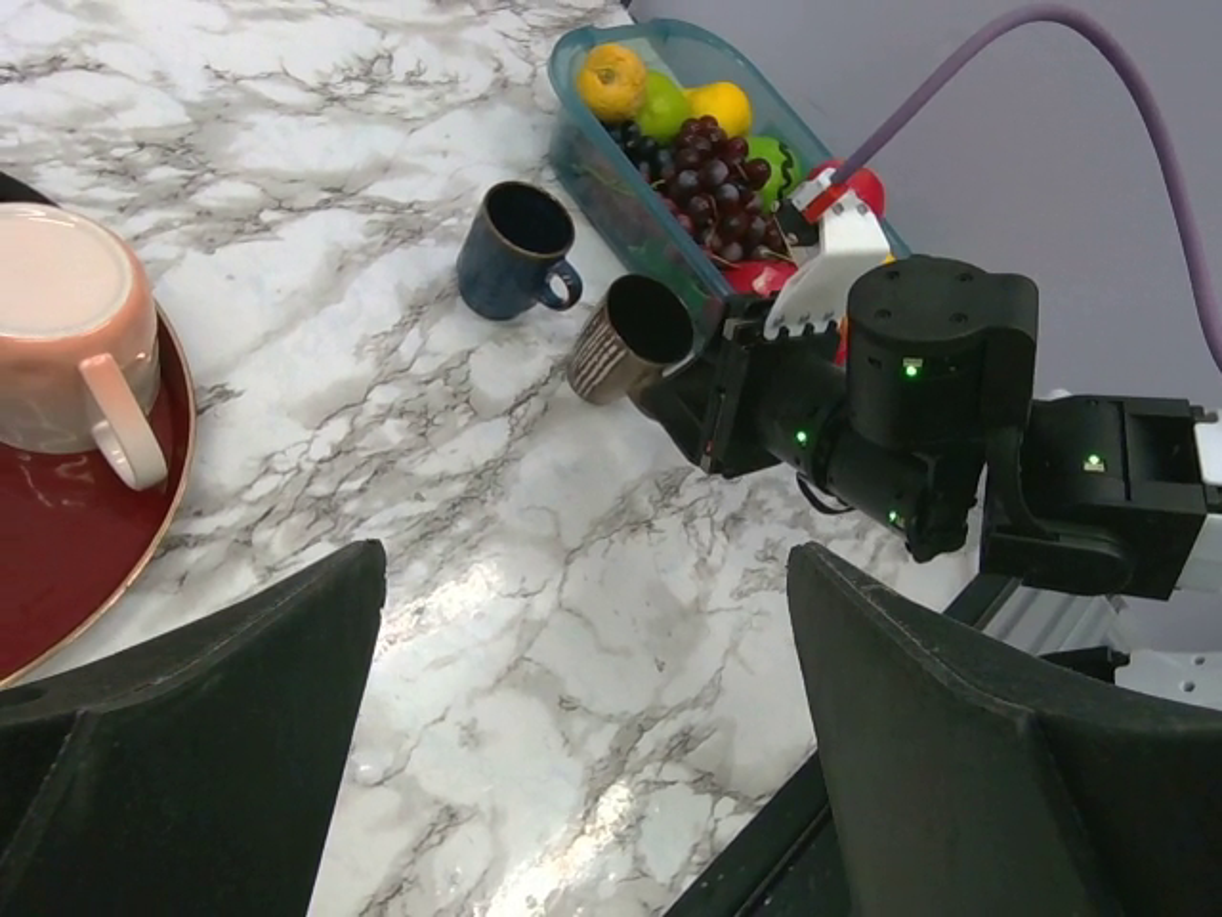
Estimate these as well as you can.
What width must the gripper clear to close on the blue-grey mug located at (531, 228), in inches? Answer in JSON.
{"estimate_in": 3.0}
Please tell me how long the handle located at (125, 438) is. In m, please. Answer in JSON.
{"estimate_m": 0.064}
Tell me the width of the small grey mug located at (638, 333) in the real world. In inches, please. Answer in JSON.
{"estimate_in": 2.3}
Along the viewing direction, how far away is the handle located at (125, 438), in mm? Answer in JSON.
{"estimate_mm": 334}
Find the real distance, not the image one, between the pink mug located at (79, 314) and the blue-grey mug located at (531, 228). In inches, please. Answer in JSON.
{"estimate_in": 11.2}
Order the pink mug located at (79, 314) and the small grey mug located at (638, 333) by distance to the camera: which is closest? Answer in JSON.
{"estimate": "pink mug"}
